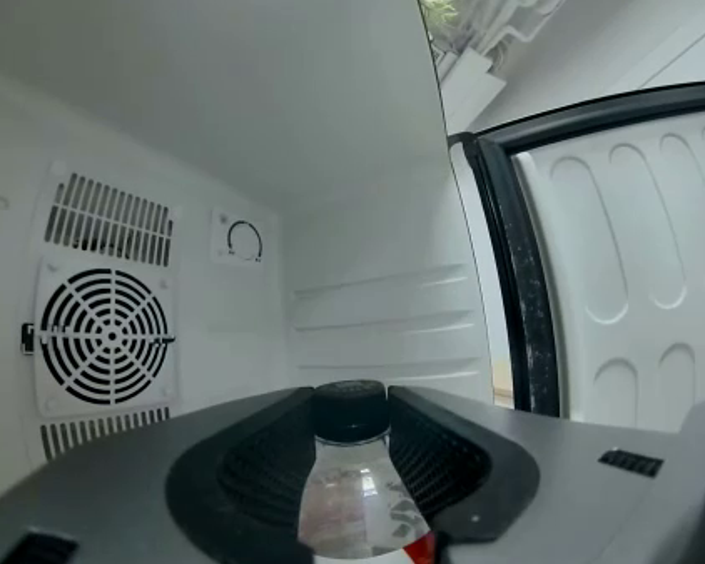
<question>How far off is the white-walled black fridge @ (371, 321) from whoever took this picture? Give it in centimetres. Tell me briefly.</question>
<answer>23.4 centimeters.</answer>
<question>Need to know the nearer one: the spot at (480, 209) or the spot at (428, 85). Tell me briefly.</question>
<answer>It's the spot at (428, 85).</answer>
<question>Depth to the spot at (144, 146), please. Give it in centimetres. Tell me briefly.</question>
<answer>I'd say 14.1 centimeters.</answer>
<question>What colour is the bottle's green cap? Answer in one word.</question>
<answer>Black</answer>
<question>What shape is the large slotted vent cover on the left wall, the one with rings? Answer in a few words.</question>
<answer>Round, with concentric rings</answer>
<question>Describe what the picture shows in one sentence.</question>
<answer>A gripper holds a clear bottle with a dark cap inside an empty white-walled compartment that looks like a small fridge, with its door open on the right.</answer>
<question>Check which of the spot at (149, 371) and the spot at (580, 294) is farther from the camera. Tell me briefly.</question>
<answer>The spot at (580, 294), by depth.</answer>
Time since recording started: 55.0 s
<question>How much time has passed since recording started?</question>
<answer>55.0 seconds have passed since recording started.</answer>
